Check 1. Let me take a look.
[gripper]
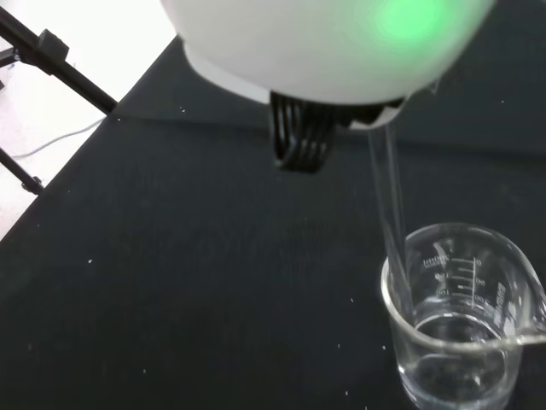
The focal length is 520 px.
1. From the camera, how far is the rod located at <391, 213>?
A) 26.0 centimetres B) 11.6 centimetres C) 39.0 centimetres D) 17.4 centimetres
C
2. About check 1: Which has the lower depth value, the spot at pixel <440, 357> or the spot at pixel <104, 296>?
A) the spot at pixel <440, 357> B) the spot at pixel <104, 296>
A
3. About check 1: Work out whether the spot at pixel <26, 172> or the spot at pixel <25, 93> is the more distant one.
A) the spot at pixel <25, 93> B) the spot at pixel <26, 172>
A
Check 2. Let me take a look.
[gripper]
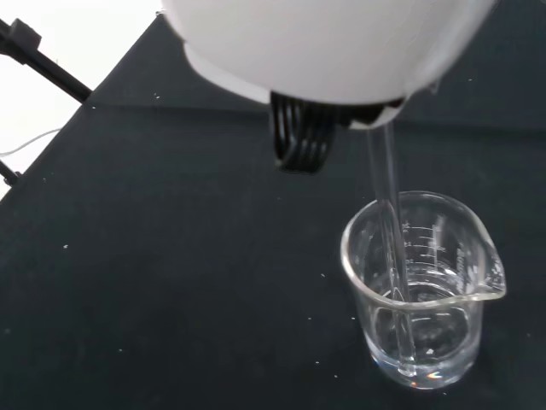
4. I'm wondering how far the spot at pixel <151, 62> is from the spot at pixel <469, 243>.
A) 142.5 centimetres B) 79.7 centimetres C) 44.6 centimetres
C
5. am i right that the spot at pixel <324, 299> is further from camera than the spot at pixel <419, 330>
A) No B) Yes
B
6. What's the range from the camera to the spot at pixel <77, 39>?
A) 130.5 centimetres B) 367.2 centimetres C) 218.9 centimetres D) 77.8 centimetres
C
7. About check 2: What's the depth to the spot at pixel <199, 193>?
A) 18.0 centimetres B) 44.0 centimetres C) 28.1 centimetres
B
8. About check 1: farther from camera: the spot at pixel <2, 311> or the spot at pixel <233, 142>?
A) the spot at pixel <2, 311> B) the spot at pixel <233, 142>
B
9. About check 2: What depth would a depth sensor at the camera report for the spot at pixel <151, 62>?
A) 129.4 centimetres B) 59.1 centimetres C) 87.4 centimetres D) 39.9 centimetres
B
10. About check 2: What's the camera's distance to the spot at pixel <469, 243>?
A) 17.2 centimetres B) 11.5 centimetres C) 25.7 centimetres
C
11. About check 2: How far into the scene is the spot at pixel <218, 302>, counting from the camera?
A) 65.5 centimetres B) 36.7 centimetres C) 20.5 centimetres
B
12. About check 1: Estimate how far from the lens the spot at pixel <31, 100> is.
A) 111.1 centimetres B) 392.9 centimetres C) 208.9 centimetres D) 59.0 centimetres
C
